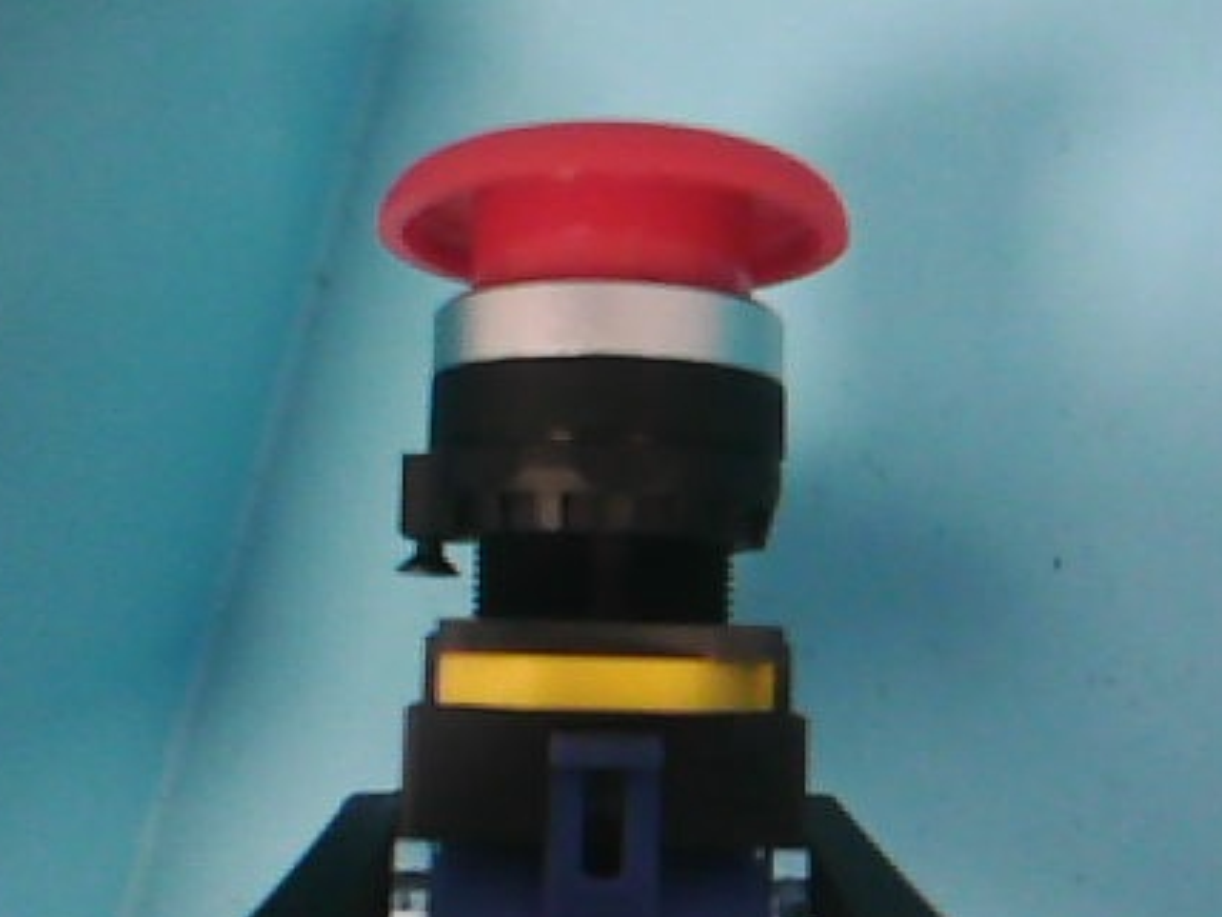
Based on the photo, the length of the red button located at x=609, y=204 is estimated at 4 centimeters.
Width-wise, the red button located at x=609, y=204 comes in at 1 centimeter.
